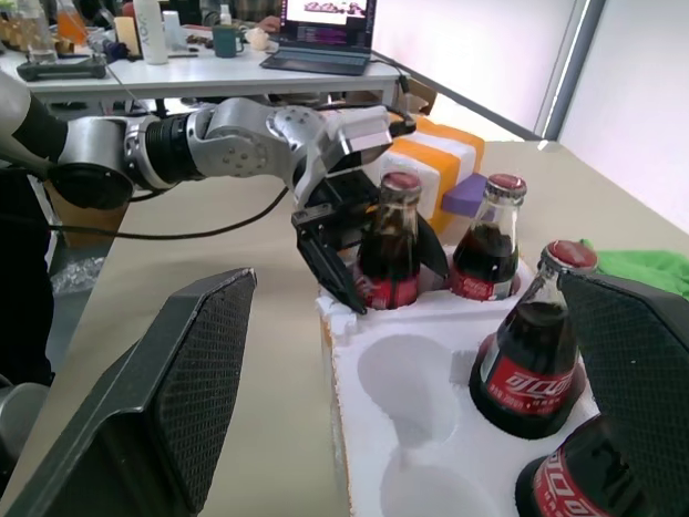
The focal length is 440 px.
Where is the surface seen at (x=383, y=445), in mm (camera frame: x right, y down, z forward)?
(22, 103, 241)

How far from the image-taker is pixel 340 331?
0.30 m

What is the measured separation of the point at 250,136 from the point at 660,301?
1.118 ft

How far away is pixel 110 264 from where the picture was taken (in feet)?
1.67

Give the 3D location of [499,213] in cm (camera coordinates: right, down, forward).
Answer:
(10.9, -3.2, 30.6)

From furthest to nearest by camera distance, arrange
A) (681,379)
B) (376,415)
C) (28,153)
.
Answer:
(28,153) > (376,415) > (681,379)

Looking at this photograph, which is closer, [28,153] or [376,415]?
[376,415]

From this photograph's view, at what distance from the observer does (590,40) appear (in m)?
1.06

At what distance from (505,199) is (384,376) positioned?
146mm

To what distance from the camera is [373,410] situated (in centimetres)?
26.0

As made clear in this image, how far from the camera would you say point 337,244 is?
32.2 centimetres

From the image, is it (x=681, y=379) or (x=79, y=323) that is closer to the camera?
(x=681, y=379)

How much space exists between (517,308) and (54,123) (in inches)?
15.89

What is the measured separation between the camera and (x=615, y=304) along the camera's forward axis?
8.1cm

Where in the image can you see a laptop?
(325, 29)

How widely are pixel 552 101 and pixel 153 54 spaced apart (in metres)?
1.20

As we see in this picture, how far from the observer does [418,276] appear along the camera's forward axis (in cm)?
32.9

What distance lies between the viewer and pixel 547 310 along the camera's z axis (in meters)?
0.24
